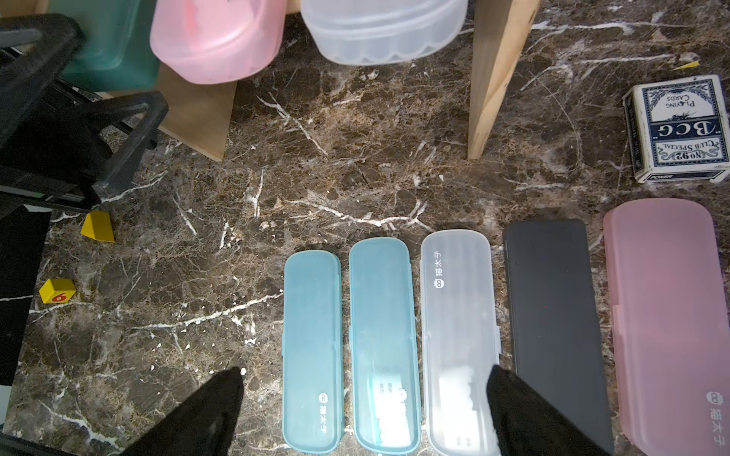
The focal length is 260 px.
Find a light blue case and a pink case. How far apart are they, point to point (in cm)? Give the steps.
Light blue case: pixel (386, 388), depth ≈ 28.5 cm
Pink case: pixel (216, 40), depth ≈ 12.3 cm
Gap in the image plane ≈ 26.6 cm
Depth gap = 28.5 - 12.3 = 16.2 cm
Straight-line distance = sqrt(gap in the image plane^2 + depth gap^2) = sqrt(26.6^2 + 16.2^2) = 31.1 cm
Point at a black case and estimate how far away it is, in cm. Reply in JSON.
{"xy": [553, 317], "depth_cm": 24.9}
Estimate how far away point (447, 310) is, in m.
0.280
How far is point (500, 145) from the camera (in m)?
0.310
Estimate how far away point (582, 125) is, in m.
0.290
